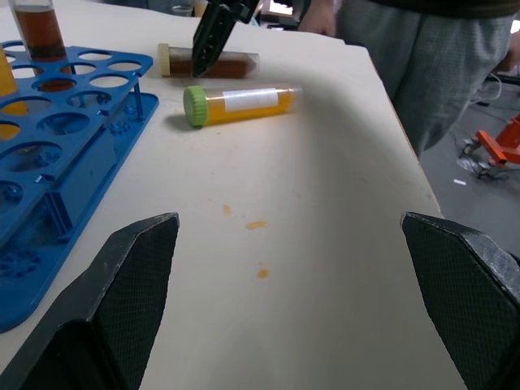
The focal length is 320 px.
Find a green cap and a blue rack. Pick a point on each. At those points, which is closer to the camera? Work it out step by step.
Green cap: pixel (196, 103), depth ≈ 26.9 cm
Blue rack: pixel (78, 134), depth ≈ 18.3 cm
Depths: 18.3 < 26.9
Closer to the camera: blue rack
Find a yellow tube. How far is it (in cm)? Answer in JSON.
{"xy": [8, 84], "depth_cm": 20.8}
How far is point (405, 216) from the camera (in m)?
0.099
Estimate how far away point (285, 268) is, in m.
0.179
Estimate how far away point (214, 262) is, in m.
0.177
